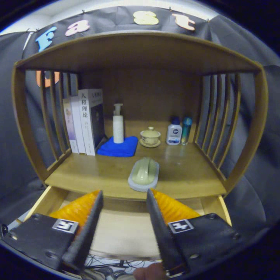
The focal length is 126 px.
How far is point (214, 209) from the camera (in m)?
0.233
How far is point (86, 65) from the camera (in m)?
0.328
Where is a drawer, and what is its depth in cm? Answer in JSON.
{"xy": [124, 230], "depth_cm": 26.6}
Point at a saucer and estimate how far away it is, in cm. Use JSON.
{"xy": [147, 146], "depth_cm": 49.9}
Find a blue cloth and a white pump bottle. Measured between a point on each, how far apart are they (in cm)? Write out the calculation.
Blue cloth: at (119, 147), depth: about 47.1 cm
White pump bottle: at (118, 125), depth: about 50.8 cm
Gap across the image: about 10.2 cm
Depth gap = 50.8 - 47.1 = 3.7 cm
Straight-line distance = sqrt(gap across the image^2 + depth gap^2) = sqrt(10.2^2 + 3.7^2) = 10.9 cm
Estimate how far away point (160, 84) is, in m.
0.453
